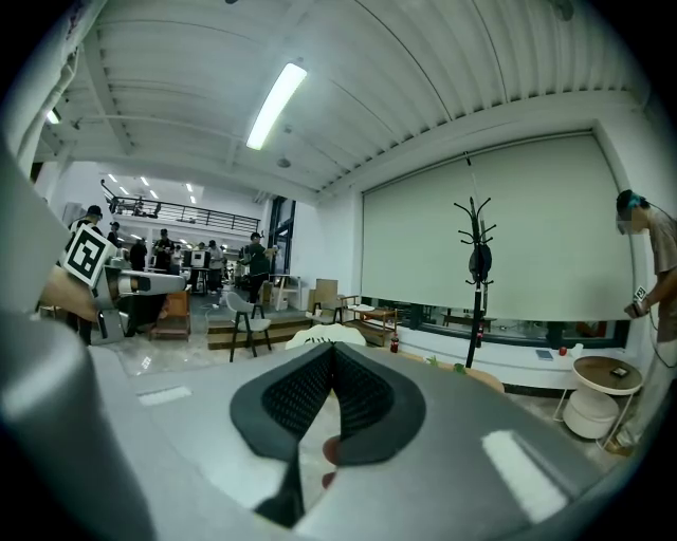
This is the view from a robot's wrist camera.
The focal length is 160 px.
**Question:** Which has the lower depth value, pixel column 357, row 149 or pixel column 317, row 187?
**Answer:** Pixel column 357, row 149

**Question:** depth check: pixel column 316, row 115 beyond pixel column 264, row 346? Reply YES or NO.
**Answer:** NO

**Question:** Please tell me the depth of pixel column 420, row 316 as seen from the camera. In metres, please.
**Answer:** Approximately 1.86m

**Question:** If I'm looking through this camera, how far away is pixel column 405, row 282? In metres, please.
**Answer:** Approximately 1.96m

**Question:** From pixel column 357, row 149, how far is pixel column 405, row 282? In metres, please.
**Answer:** Approximately 1.96m

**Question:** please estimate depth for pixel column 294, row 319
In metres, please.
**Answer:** Approximately 2.70m

